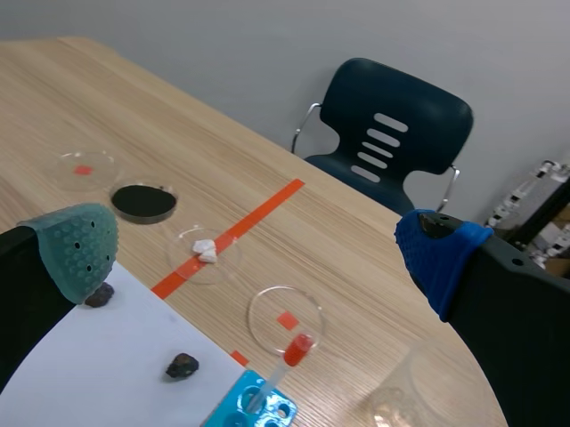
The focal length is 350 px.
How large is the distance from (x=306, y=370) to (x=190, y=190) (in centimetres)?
30.2

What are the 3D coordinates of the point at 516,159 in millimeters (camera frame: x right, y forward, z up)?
(874, 1336, 202)

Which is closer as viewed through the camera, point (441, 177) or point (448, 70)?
point (448, 70)

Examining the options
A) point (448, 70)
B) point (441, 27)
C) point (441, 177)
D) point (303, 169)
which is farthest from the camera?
point (441, 177)

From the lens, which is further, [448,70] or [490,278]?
[448,70]

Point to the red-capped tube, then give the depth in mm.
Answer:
(288, 361), 221 mm

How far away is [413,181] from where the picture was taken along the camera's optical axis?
4.568 ft

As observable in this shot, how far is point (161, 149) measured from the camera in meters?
0.576

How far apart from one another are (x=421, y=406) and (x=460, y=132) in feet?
2.926

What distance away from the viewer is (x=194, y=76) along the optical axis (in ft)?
4.024

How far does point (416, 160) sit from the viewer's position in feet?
3.647

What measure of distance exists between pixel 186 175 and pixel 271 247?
7.24 inches

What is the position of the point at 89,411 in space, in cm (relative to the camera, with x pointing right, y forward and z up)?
(-16.8, 28.7, -16.7)

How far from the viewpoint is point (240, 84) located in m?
1.230

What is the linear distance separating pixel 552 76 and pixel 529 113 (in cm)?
13.4

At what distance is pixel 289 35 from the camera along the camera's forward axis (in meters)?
1.101

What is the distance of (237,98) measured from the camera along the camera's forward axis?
1.261 metres

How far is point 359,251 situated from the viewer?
1.715 ft
